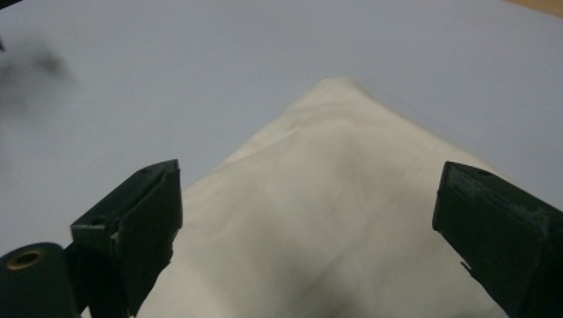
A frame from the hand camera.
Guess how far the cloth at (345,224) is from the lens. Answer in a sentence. It's about 6.8 inches away.
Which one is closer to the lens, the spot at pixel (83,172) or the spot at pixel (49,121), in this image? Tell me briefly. Should be the spot at pixel (83,172).
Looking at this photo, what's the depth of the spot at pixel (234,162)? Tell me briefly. Estimated at 8.2 inches.
